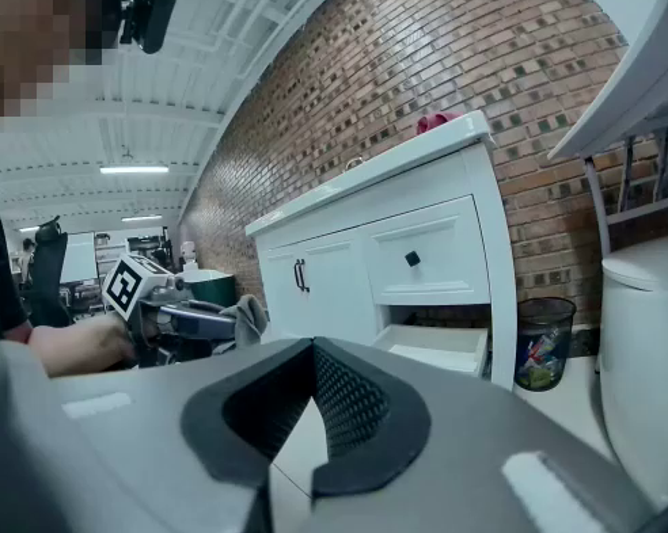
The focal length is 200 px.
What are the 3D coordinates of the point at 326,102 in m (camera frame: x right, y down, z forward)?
(-0.028, -1.023, 1.046)

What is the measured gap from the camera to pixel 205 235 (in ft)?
10.449

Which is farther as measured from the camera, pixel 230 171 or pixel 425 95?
pixel 230 171

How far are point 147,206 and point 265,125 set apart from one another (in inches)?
160.10

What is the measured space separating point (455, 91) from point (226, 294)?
111.48 inches

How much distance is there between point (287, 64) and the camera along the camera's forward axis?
1184 millimetres

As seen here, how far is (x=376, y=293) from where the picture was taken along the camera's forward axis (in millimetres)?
558

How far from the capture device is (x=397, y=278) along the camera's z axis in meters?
0.511

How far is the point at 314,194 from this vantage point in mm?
592

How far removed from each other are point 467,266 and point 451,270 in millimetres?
36

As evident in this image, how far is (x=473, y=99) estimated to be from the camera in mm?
592

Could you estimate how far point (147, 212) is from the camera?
11.466ft

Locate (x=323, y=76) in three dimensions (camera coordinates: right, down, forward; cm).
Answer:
(-4.0, -123.1, 100.7)

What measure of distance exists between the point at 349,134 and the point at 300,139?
0.439 metres

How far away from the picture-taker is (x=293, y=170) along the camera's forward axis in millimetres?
1362

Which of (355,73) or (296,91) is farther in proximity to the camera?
(296,91)
